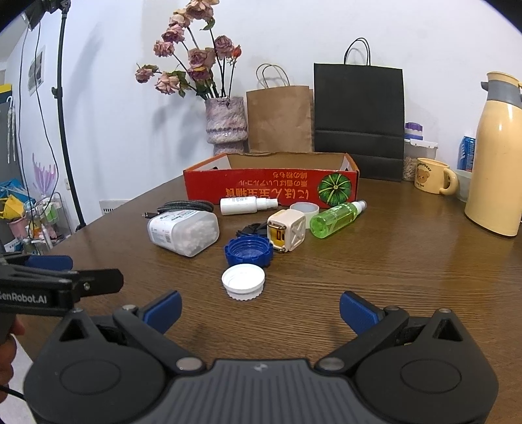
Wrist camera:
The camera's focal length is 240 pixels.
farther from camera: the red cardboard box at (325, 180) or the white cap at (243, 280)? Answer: red cardboard box
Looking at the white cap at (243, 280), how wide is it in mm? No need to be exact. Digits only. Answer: 40
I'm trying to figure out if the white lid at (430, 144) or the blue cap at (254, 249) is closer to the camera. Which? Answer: blue cap
